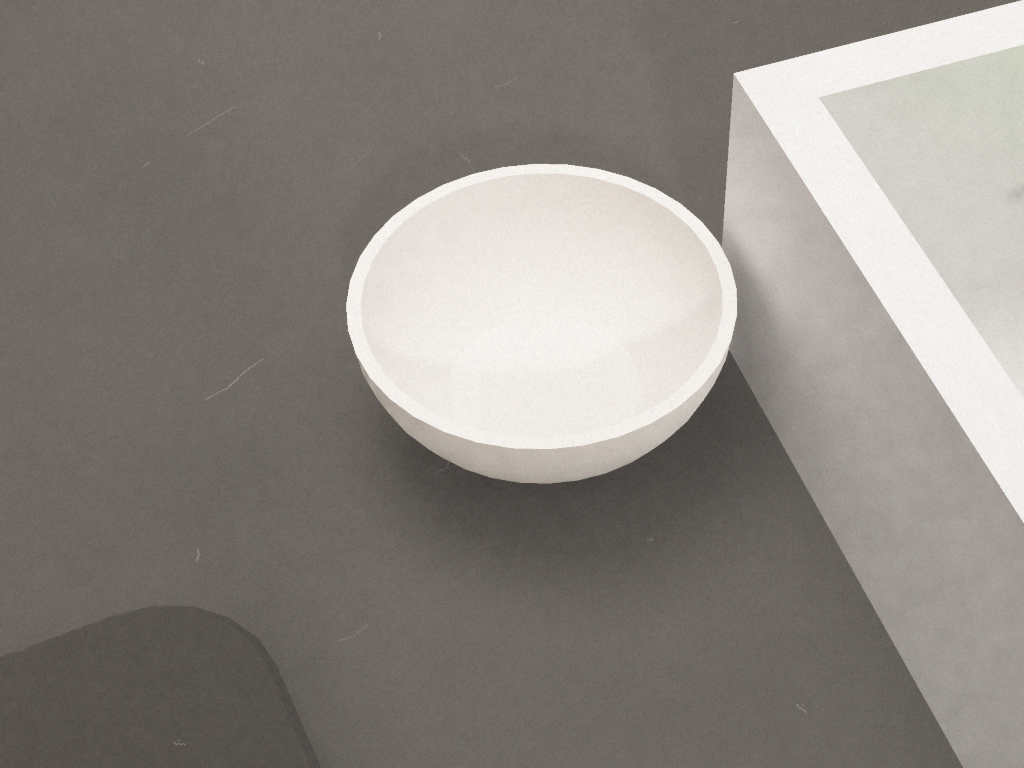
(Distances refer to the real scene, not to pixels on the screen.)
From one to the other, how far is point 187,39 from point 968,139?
0.218 m

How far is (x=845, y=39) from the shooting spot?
1.671 feet

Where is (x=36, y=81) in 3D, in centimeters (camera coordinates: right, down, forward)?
(-12.5, -7.9, 50.9)

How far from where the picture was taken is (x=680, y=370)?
16.56 inches

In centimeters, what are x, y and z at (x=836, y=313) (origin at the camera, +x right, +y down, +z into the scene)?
(6.2, -1.3, 36.9)

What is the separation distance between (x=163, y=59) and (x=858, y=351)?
0.231 metres

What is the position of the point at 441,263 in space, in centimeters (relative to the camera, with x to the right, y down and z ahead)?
(-1.6, -2.7, 43.6)

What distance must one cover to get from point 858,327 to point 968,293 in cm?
9.5

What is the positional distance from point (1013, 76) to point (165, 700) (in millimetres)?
211

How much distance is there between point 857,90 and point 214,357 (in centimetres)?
15.7

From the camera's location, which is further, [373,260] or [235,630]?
[373,260]

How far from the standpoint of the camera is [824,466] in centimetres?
39.9

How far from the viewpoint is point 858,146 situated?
39.6 cm

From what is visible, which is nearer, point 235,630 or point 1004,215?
point 235,630

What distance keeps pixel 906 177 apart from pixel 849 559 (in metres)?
0.081

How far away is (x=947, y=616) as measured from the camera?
1.167 ft

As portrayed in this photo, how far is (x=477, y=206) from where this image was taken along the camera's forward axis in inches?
17.12

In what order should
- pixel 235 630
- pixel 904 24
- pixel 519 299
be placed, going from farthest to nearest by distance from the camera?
pixel 904 24 > pixel 519 299 > pixel 235 630

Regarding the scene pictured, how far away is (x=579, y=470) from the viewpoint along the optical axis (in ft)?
1.280

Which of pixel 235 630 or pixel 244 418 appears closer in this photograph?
pixel 235 630

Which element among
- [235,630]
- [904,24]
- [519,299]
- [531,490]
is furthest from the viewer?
[904,24]

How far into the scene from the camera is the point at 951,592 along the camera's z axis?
35.1 cm

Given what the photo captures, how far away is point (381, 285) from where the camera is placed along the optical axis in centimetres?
42.2
